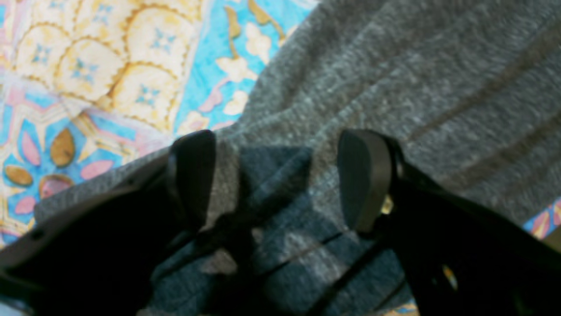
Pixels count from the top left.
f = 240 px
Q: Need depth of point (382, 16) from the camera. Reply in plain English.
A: It's about 0.117 m away.
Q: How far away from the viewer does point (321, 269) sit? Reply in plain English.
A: Point (321, 269) sits about 0.113 m away.
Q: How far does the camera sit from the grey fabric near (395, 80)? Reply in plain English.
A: The depth is 0.122 m.
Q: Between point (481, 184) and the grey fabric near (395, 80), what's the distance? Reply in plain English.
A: My estimate is 0.070 m.
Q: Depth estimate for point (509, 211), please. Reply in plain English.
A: About 0.126 m.
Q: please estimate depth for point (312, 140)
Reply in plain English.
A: Approximately 0.115 m.
